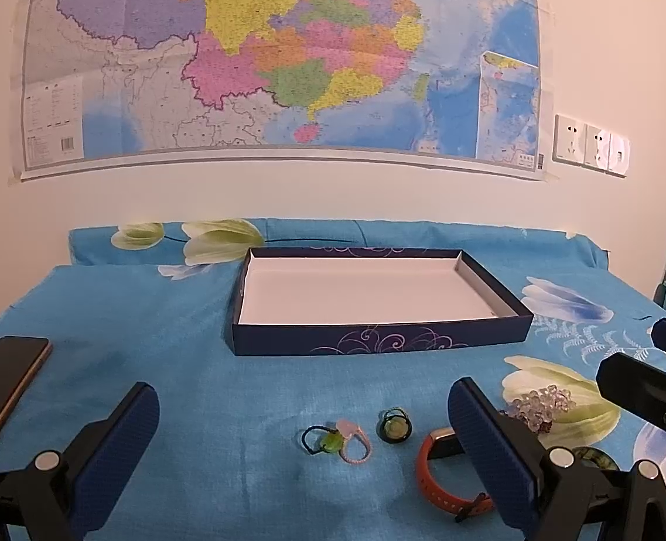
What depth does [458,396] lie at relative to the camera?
0.343 feet

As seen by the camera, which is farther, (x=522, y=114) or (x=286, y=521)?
(x=522, y=114)

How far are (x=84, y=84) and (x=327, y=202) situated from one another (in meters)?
0.440

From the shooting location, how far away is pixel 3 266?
48.4cm

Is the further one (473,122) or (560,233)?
(560,233)

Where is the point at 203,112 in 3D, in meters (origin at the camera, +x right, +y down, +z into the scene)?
(-0.183, -0.232, 0.462)

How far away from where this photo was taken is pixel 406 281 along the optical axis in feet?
1.481

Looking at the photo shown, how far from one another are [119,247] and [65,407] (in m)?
0.341

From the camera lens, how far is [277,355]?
302 mm

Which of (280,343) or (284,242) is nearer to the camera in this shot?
(280,343)

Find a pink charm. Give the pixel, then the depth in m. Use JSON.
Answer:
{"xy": [345, 430], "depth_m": 0.225}

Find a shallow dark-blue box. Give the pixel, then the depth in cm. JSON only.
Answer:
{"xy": [381, 341], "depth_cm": 31.1}

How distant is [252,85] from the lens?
0.458 metres

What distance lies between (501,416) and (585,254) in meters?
0.717

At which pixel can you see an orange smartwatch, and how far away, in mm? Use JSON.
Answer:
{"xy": [447, 473], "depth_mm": 195}

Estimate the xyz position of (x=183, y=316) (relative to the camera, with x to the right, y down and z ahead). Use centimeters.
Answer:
(-15.3, 4.7, 34.6)

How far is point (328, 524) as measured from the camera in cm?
16.0

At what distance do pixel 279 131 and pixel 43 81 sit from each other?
420mm

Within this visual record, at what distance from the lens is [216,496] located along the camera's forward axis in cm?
17.0

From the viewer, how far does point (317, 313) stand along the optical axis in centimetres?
37.2
